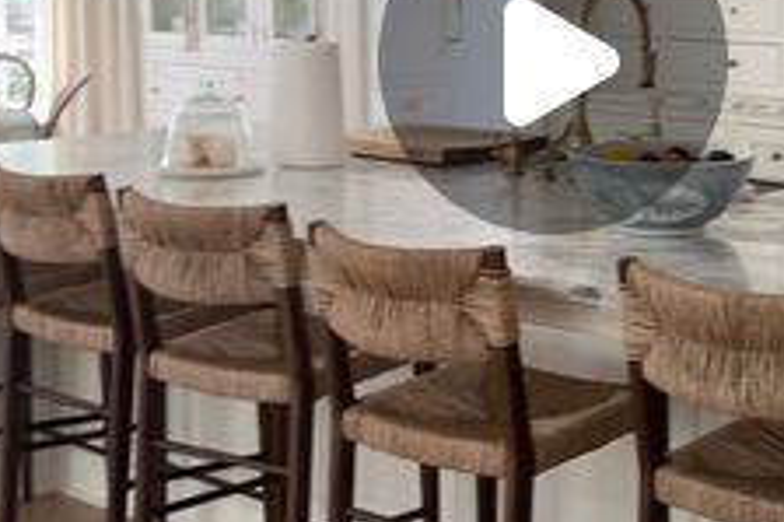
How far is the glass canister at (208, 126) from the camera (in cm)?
372.8
